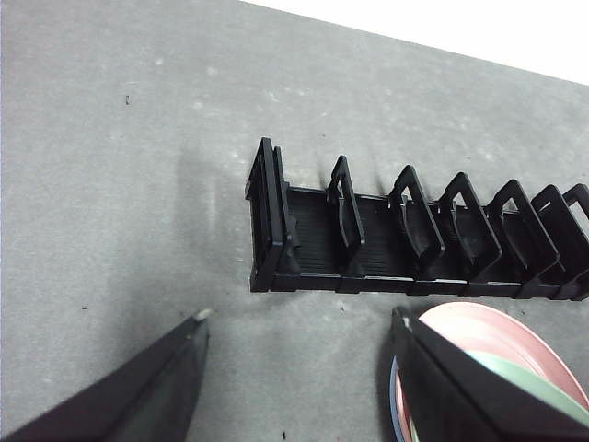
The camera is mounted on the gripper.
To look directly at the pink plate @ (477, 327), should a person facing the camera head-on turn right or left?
left
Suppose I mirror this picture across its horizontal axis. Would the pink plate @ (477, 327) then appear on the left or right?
right
